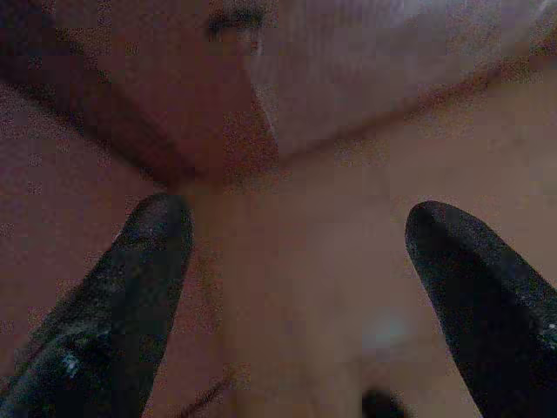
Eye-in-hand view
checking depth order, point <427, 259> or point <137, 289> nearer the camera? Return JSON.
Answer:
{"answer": "point <137, 289>"}
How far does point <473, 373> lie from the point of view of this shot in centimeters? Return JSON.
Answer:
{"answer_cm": 7.4}
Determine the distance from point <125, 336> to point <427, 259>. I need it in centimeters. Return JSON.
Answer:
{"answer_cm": 7.3}
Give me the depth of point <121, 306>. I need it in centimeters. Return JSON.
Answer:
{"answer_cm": 6.0}
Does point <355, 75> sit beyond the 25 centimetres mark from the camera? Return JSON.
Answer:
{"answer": true}
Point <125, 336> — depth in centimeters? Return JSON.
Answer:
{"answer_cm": 6.1}
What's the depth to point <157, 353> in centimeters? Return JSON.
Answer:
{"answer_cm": 7.7}
